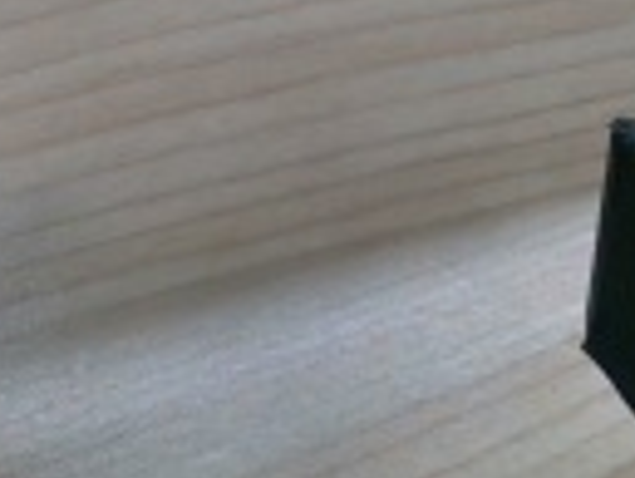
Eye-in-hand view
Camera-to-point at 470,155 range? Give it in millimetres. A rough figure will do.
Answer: around 153 millimetres
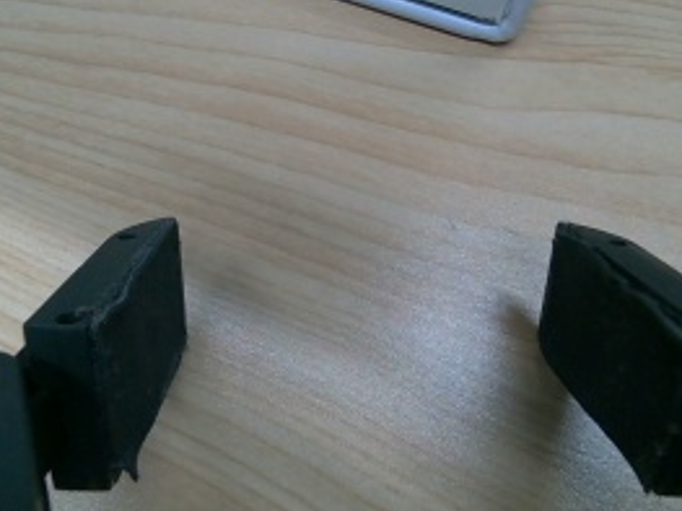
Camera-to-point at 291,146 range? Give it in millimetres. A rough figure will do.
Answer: around 124 millimetres
